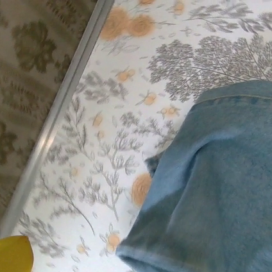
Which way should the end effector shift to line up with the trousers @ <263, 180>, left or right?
With the gripper as reference, the trousers @ <263, 180> sit to the right.
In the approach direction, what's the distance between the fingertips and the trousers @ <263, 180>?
The forward distance from the fingertips along the tool axis to the trousers @ <263, 180> is 12.9 cm.
